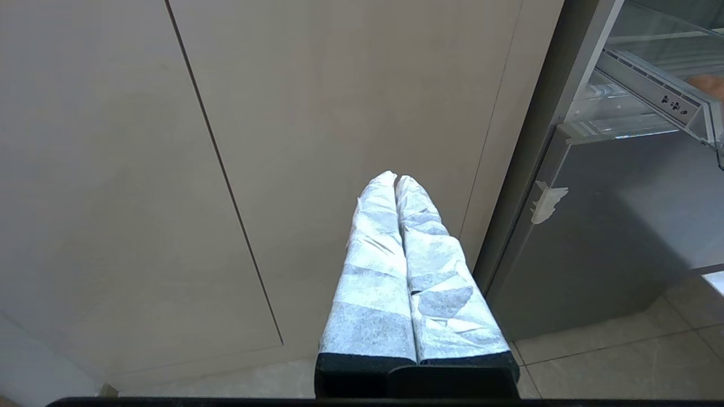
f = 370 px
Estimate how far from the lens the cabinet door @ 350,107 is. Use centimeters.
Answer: 62.9
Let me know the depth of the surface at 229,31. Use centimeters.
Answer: 50.5
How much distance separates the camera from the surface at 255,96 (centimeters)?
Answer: 58.0
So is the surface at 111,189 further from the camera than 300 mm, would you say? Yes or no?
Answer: Yes
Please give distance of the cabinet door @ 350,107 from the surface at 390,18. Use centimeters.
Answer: 15.3
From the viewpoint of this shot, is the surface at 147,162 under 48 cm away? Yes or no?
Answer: No
